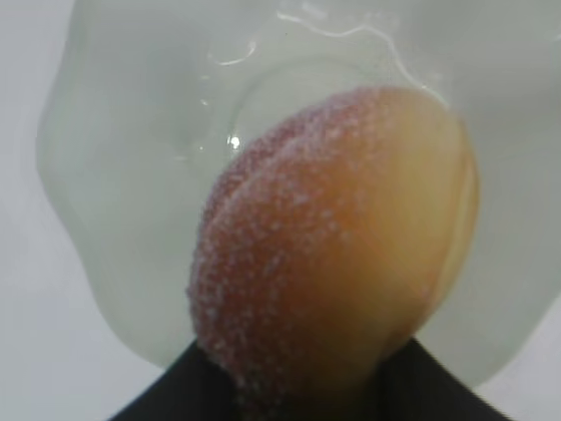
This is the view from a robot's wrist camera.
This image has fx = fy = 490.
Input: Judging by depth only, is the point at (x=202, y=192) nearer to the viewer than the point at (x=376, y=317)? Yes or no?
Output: no
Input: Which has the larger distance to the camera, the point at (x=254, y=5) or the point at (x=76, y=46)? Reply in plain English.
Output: Measured from the camera, the farther of the point at (x=254, y=5) and the point at (x=76, y=46) is the point at (x=254, y=5).
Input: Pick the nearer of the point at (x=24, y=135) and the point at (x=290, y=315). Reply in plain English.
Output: Comparing the point at (x=24, y=135) with the point at (x=290, y=315), the nearer to the camera is the point at (x=290, y=315).
